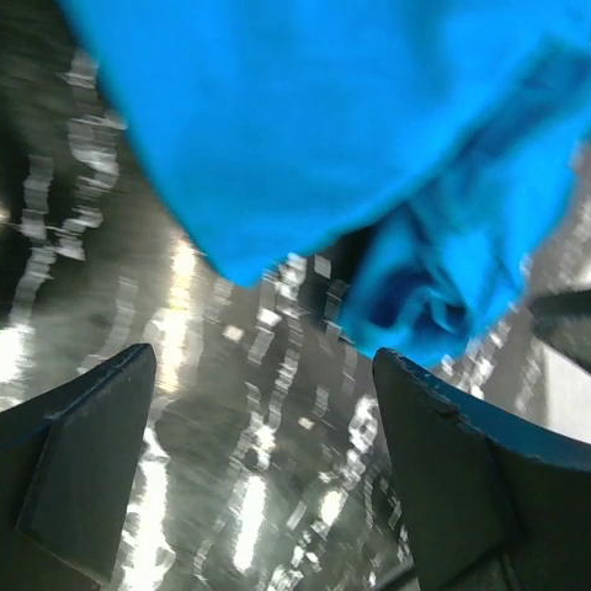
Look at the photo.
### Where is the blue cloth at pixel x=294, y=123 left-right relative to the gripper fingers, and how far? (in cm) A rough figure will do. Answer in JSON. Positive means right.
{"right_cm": 1}

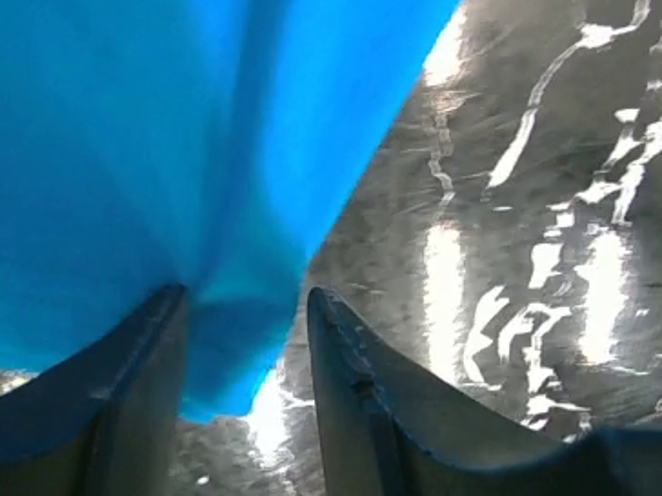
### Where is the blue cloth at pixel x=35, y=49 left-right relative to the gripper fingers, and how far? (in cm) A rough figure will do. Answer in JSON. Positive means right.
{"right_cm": -3}

